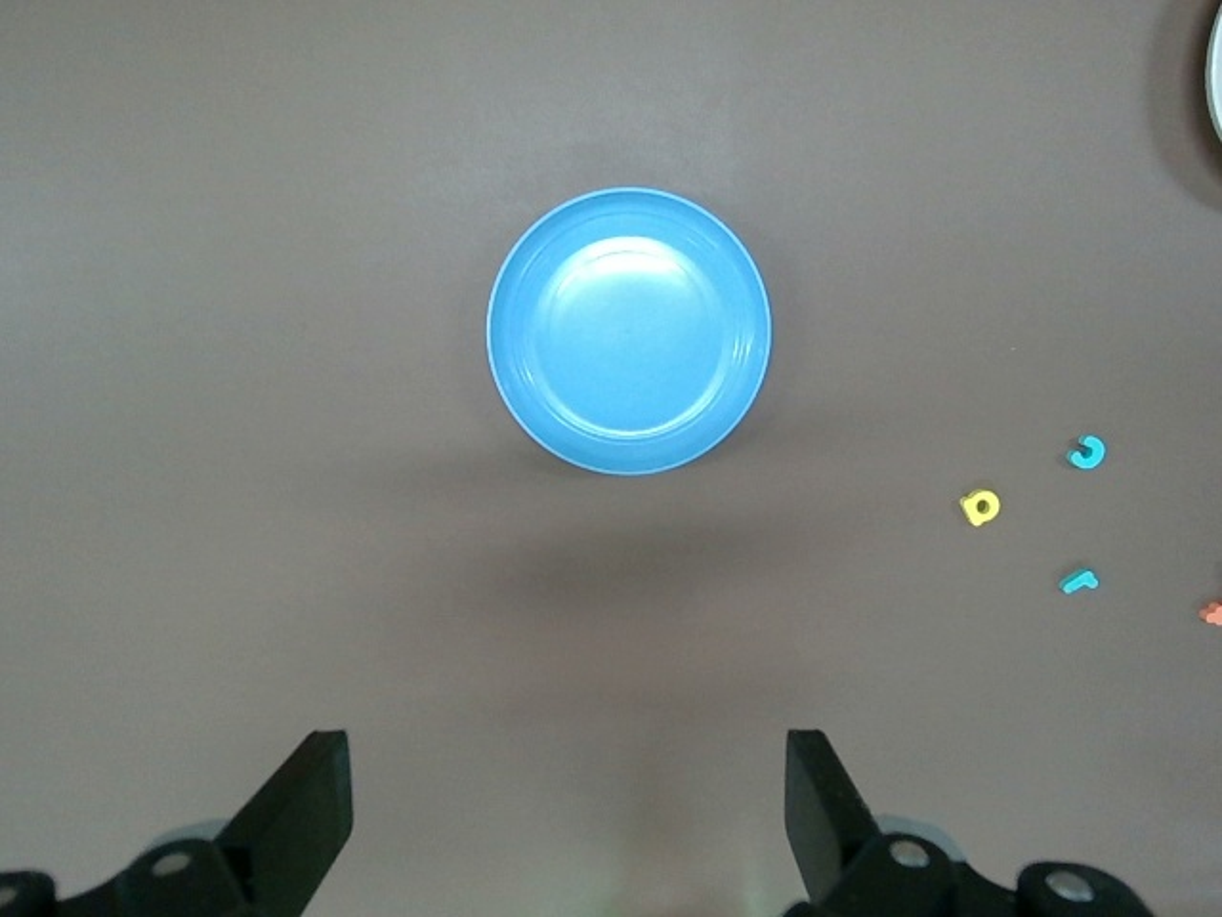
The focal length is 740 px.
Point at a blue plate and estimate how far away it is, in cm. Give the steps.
Position in the image: (631, 323)
Edge pixels: (527, 432), (729, 231)
Size in the image = sqrt((729 - 527)^2 + (432 - 231)^2) = 285 px
Actual size ≈ 19.8 cm
Distance from the camera = focal length * actual size / size in the image = 740 * 19.8 / 285 = 51.4 cm
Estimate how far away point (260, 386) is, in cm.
54.6
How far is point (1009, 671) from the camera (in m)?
0.601
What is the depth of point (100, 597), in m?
0.586
